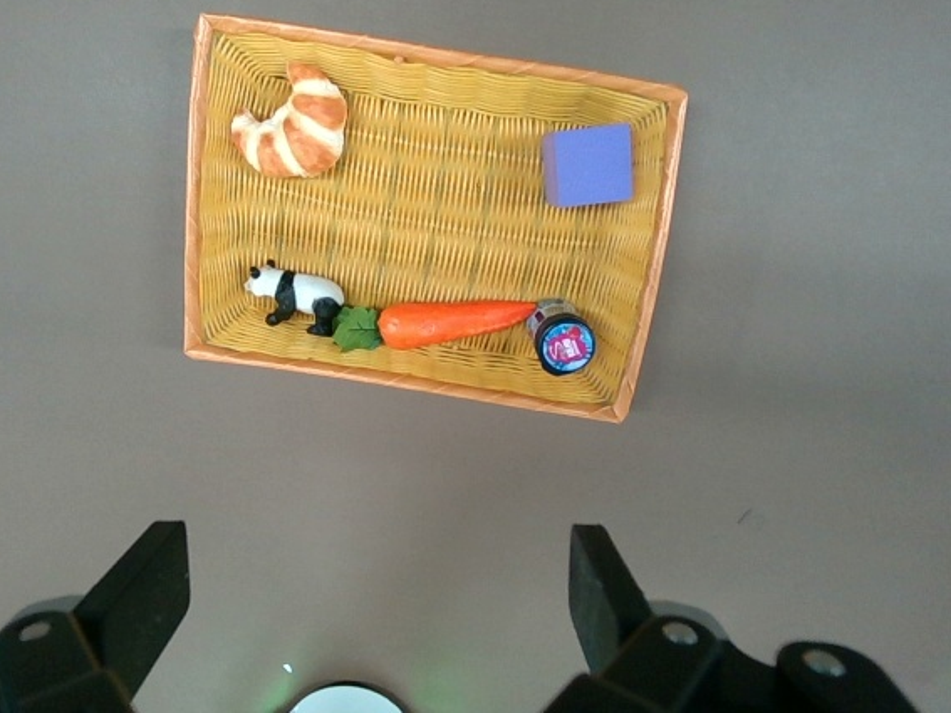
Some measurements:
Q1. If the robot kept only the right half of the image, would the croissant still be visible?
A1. No.

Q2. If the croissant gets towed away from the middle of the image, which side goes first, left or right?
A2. Left.

